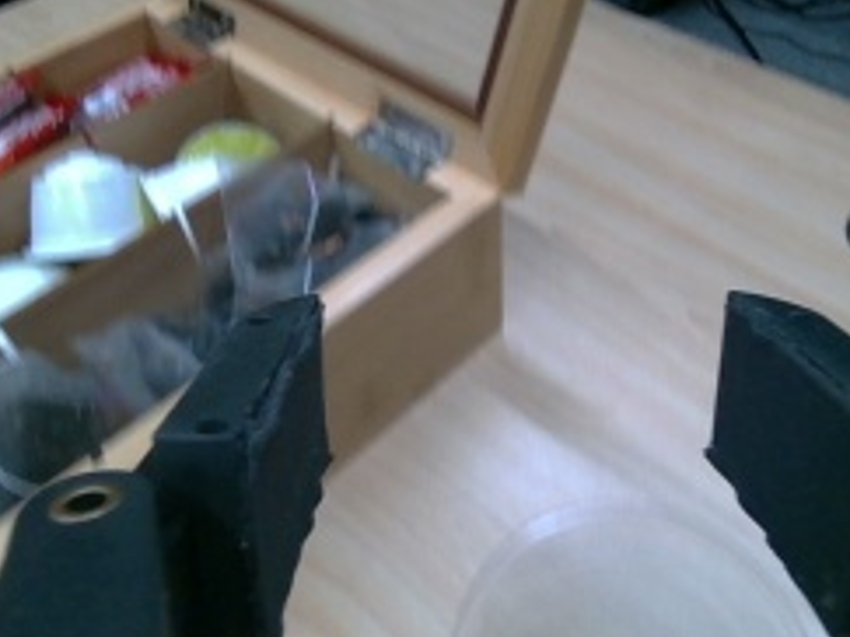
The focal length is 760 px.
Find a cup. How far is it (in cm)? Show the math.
Pixel: (89, 215)
Opposite edges: (33, 204), (145, 204)
Size in the image = 145 - 33 = 112 px
Real size ~ 4.0 cm
Depth = focal length * real size / size in the image = 760 * 4.0 / 112 = 27.1 cm
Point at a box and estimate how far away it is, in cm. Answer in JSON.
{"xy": [418, 124], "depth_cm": 28.2}
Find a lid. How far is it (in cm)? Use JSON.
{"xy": [414, 54], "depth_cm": 29.3}
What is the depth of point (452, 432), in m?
0.286
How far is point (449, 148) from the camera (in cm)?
27.5
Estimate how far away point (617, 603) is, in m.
0.242
